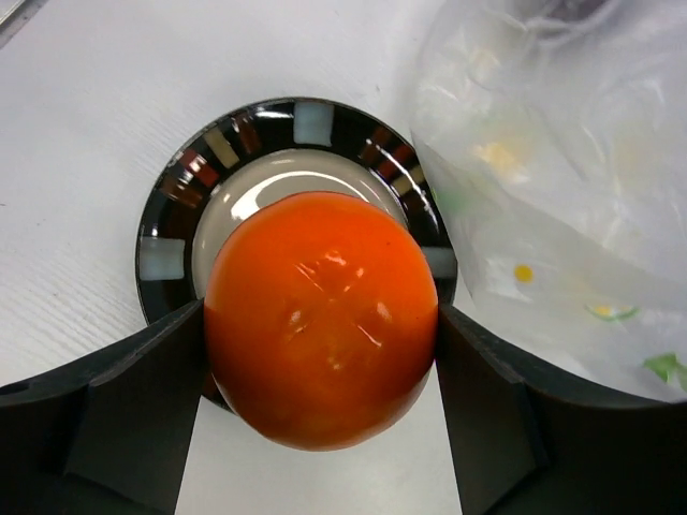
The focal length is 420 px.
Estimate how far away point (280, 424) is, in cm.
11.5
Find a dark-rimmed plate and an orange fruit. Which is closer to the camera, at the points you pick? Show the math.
Dark-rimmed plate: pixel (161, 263), depth ≈ 26.5 cm
Orange fruit: pixel (320, 327), depth ≈ 10.8 cm
Depths: 10.8 < 26.5
Closer to the camera: orange fruit
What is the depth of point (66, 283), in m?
0.264
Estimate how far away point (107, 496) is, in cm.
8.2
